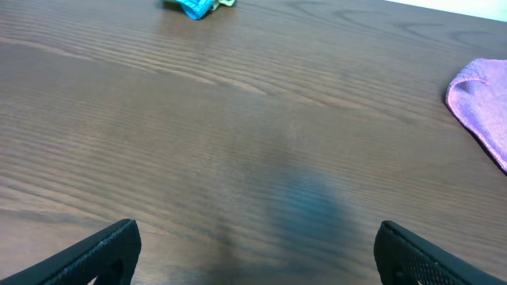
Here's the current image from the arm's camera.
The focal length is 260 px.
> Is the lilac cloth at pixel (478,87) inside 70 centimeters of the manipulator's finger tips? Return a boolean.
true
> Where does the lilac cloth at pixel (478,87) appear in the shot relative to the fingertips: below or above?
above
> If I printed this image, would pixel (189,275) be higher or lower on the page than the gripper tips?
lower
